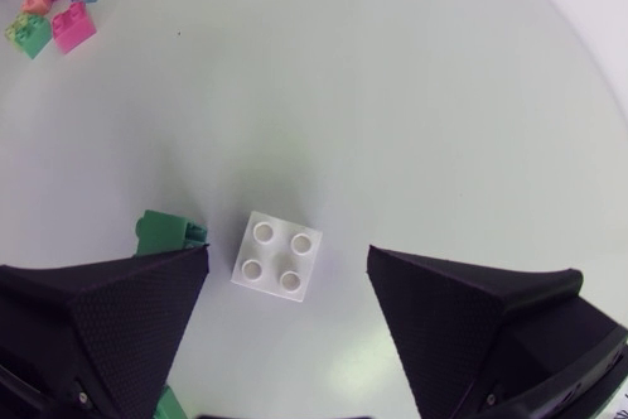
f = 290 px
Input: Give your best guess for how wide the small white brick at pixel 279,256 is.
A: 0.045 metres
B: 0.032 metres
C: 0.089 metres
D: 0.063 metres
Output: B: 0.032 metres
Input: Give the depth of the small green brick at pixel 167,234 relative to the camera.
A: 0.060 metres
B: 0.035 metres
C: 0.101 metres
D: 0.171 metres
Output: C: 0.101 metres
